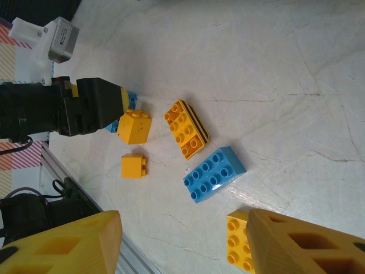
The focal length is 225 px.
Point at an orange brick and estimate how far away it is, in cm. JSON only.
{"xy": [186, 129], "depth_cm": 24.6}
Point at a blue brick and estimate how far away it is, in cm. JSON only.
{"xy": [214, 173], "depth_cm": 22.6}
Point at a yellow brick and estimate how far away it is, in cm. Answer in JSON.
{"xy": [238, 245], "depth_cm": 20.9}
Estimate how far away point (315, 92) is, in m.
0.178
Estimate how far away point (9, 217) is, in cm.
37.1
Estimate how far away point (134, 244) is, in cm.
36.2
